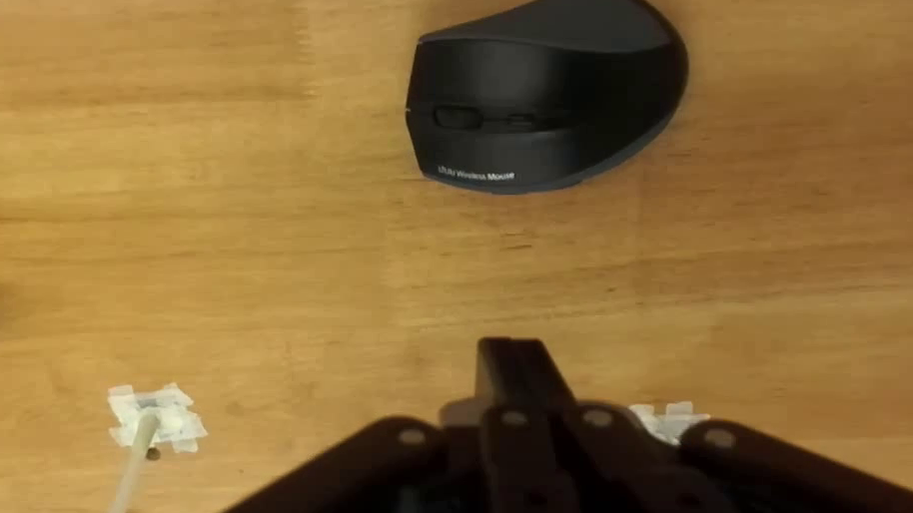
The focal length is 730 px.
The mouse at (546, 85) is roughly 6.6 cm across.
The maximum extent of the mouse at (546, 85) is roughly 10.1 cm.
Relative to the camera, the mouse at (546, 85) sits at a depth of 25.4 cm.
